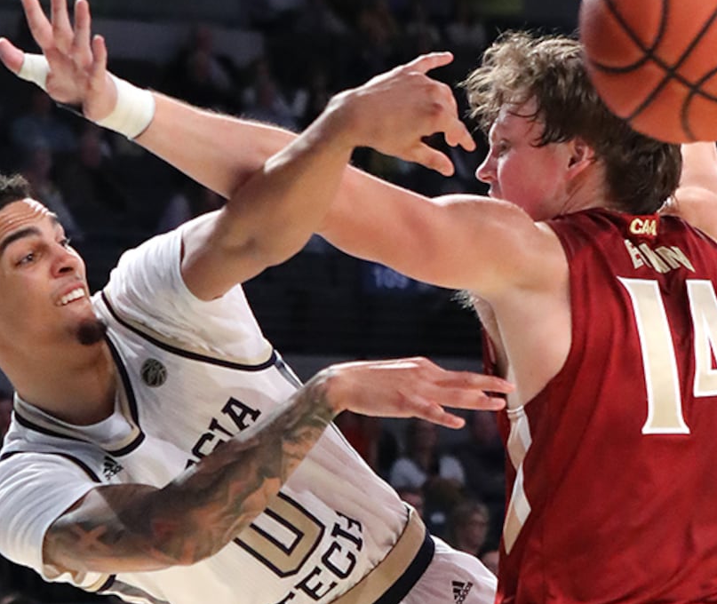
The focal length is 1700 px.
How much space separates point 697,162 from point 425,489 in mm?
6027

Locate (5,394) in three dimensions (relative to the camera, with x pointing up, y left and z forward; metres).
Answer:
(-0.50, 1.91, 9.21)

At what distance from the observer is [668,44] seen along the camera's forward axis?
3073mm

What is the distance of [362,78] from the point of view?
13420mm

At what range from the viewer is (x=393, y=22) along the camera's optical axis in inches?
569

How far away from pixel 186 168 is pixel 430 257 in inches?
23.1

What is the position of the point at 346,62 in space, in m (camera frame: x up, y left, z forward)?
(1.91, 0.09, 13.59)

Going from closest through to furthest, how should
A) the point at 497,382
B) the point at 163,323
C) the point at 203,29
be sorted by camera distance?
the point at 497,382
the point at 163,323
the point at 203,29

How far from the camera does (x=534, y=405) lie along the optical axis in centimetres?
308

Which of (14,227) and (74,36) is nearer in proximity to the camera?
(74,36)

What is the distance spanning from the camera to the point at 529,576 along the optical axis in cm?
309

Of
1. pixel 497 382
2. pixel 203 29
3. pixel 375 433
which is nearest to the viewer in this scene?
pixel 497 382

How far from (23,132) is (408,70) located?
28.5 feet

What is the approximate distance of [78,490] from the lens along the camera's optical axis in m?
3.53

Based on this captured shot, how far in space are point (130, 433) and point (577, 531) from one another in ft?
3.66

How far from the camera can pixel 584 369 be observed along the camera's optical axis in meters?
3.04

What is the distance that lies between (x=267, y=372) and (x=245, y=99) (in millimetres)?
9070

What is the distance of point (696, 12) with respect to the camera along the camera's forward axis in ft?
10.1

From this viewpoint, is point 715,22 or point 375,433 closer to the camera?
point 715,22

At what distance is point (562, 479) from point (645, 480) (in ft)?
0.48

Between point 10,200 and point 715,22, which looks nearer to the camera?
point 715,22

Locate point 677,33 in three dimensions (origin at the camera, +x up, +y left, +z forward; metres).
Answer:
(0.49, -0.58, 3.07)

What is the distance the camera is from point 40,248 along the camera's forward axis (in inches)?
152
